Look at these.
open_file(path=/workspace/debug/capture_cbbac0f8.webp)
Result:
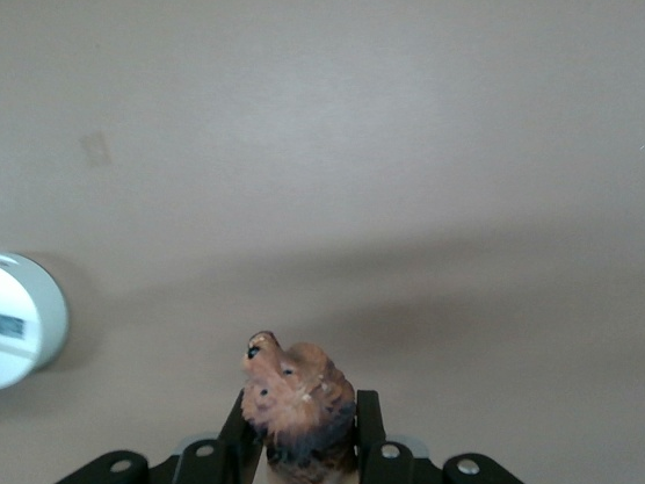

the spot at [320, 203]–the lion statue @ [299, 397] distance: 270 mm
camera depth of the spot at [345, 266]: 396 mm
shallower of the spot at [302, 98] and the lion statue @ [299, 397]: the lion statue @ [299, 397]
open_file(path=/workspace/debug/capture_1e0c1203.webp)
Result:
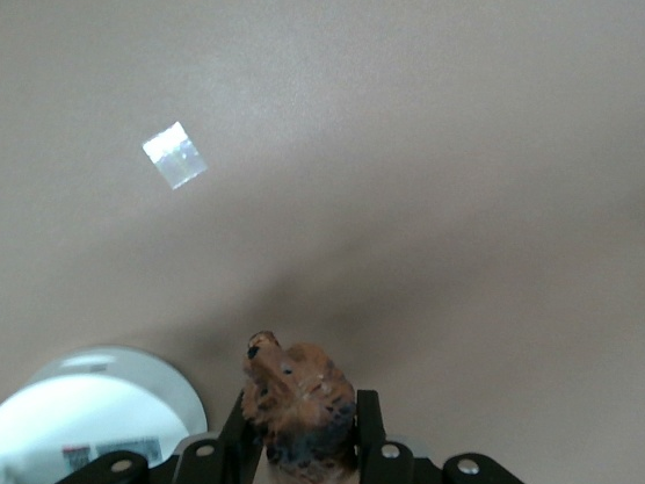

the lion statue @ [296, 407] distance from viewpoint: 129 mm
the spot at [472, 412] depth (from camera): 309 mm
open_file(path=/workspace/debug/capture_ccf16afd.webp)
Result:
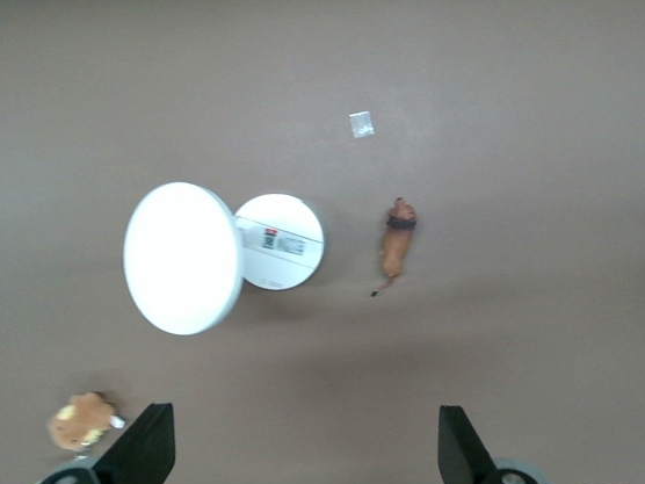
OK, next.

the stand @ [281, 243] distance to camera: 552 mm
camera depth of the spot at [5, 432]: 638 mm
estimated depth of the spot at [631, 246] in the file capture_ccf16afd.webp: 541 mm
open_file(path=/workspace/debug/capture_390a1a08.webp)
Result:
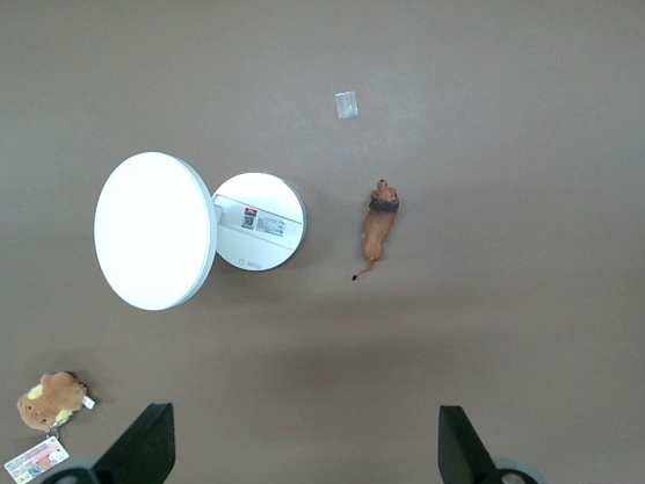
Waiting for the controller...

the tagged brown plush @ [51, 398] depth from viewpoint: 576 mm
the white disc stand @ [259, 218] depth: 540 mm
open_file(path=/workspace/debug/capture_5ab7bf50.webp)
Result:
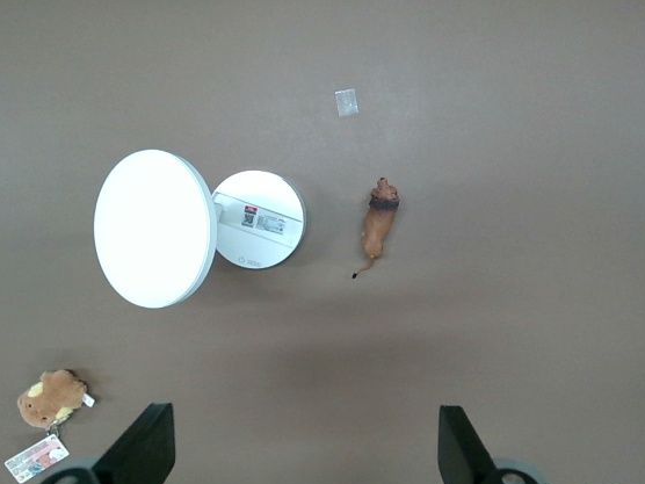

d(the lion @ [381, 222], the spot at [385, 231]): 16 mm
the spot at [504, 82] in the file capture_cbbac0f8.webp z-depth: 363 mm
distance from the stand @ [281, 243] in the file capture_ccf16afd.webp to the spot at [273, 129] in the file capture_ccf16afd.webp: 144 mm
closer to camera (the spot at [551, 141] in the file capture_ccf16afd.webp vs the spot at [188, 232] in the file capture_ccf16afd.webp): the spot at [188, 232] in the file capture_ccf16afd.webp
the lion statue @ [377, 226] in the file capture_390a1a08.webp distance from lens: 524 mm
